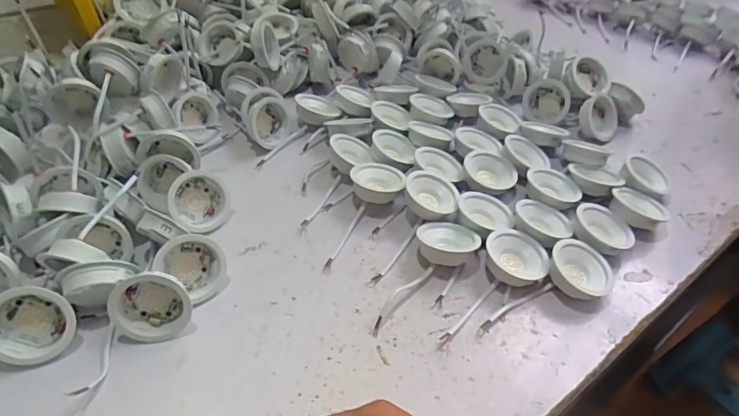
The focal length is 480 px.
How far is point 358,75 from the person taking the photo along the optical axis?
2.701ft

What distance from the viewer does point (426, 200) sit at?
23.48 inches

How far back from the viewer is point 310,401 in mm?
433

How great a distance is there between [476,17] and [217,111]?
501 millimetres

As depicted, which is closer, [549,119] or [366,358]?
[366,358]

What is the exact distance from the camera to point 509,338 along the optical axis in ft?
1.56

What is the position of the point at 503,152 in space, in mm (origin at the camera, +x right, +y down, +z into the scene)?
(182, -75, 644)

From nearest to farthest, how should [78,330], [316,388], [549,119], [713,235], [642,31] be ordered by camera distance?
1. [316,388]
2. [78,330]
3. [713,235]
4. [549,119]
5. [642,31]

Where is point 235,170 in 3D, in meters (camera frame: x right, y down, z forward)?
(-0.182, -0.051, 0.665)

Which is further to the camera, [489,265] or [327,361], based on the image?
[489,265]

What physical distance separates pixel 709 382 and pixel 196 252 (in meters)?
1.20

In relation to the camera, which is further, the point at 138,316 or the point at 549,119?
the point at 549,119

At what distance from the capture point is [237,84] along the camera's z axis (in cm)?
72.1

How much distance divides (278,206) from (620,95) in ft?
1.75

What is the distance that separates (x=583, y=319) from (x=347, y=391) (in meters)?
0.25

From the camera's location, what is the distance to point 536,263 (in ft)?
1.67

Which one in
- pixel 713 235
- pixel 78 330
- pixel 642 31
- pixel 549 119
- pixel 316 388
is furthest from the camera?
pixel 642 31

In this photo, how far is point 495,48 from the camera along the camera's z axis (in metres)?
0.77

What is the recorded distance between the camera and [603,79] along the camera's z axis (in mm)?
726

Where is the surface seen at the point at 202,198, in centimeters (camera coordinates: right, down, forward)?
(-20.3, -1.2, 59.3)

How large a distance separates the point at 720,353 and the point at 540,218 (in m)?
0.84

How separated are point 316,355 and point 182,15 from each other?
0.58 metres

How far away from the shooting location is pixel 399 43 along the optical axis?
0.84m
